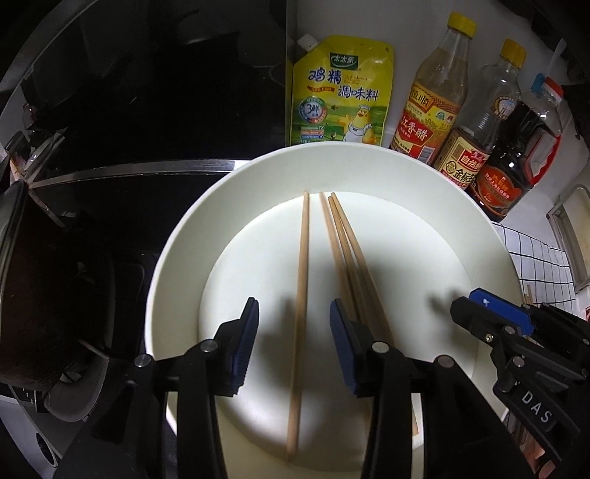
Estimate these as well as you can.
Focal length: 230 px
For this image, determine the depth of the yellow seasoning pouch at 339,96. [cm] Roughly is fine. Return JSON.
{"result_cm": 23}
How far back from the lens is the white plate at 424,206 (cm)? Roughly is fine. Return JSON.
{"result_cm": 20}
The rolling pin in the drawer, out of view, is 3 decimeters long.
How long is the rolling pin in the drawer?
The rolling pin is 3 decimeters long.
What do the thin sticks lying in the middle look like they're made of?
They look like they're made of wood or bamboo.
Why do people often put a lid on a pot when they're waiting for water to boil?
A lid traps heat and steam, so the water comes to a boil faster.
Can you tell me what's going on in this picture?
A black gripper is held over a big white basin with some chopsticks in it, with bottles and a yellow pouch standing behind it on a kitchen counter.
